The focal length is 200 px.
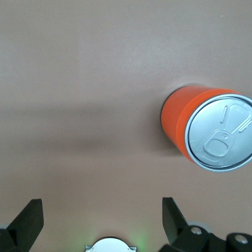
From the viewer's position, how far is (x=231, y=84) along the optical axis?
0.59 meters

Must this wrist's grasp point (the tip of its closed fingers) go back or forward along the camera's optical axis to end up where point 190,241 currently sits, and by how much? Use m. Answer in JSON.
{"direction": "back", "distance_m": 0.065}

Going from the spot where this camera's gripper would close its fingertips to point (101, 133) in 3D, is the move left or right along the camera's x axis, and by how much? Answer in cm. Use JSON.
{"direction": "left", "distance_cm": 5.6}

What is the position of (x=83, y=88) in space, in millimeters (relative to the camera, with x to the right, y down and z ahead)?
(-123, -109, 587)

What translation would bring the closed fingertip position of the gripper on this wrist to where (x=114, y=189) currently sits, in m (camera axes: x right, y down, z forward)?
(-0.019, 0.148, 0.504)

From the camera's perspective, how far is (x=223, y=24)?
0.55 metres

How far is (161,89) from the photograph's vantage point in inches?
23.32

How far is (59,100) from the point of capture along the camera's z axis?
1.946ft

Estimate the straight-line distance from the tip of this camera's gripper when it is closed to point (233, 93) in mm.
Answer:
355

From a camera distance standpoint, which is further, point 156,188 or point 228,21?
point 156,188

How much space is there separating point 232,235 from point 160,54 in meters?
0.54

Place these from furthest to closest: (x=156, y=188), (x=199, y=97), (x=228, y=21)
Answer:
(x=156, y=188)
(x=228, y=21)
(x=199, y=97)

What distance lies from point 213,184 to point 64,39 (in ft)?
2.09

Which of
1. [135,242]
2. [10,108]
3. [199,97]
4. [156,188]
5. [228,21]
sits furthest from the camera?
[135,242]

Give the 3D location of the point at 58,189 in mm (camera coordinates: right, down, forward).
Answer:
(-227, 213, 664)

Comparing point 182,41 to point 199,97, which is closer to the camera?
point 199,97

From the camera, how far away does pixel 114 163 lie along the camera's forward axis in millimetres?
645

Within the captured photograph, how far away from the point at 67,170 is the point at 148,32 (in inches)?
18.79

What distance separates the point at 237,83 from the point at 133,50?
31.1cm

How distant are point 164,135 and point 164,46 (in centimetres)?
25.5

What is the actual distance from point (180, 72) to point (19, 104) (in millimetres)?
483

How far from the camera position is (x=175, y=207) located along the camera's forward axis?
0.13m

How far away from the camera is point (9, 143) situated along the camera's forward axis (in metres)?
0.62

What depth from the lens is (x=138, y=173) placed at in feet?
2.15

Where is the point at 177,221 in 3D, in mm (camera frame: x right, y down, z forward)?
(29, 55, 117)

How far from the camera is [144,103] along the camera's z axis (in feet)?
1.97

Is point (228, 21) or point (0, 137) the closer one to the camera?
point (228, 21)
